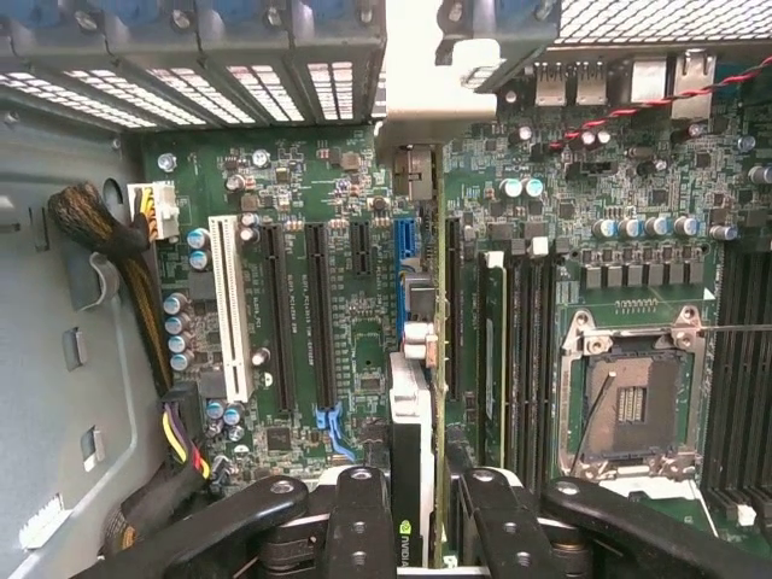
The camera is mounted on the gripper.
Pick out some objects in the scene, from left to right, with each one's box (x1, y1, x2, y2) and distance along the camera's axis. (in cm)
- black cable bundle: [48, 182, 172, 397]; 14.9 cm
- green motherboard: [142, 100, 766, 493]; 23.1 cm

